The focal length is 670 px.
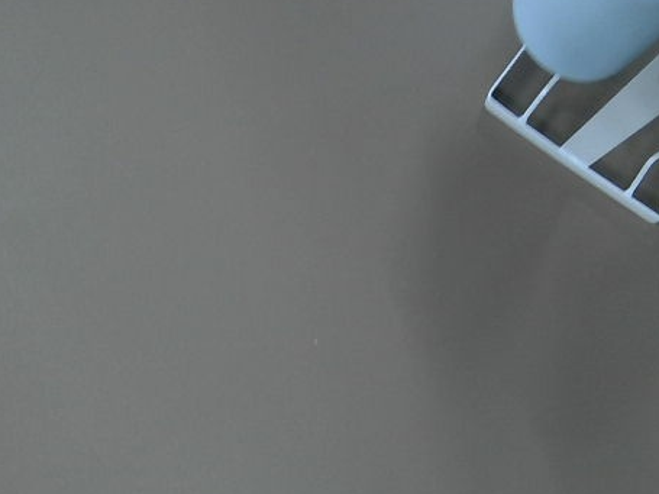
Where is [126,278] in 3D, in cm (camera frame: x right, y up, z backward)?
(-12.8, -2.0, -43.2)

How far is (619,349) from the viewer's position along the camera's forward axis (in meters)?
0.407

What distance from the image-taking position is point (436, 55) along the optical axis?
43.7 cm

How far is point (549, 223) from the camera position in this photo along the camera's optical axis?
1.375 feet

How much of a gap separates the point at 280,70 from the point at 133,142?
0.105m

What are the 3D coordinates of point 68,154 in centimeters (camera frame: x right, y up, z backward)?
(-16.7, 6.0, -44.4)

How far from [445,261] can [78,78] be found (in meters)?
0.266

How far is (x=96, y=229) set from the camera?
0.437 meters

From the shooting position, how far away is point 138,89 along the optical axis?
447mm

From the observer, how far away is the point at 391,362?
16.31 inches

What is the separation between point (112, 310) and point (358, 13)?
0.248 m

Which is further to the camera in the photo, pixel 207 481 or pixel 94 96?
pixel 94 96

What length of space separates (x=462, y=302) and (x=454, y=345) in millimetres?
28

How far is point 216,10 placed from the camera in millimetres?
450

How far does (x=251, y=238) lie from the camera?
0.430 metres

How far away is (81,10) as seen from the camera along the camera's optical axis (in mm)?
456

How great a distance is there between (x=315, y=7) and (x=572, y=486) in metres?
0.343

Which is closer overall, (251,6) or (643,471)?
(643,471)

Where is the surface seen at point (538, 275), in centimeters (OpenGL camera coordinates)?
(13.0, -1.8, -41.5)

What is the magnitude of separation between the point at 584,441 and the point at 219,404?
22.5 cm

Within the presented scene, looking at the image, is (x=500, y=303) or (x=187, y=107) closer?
(x=500, y=303)
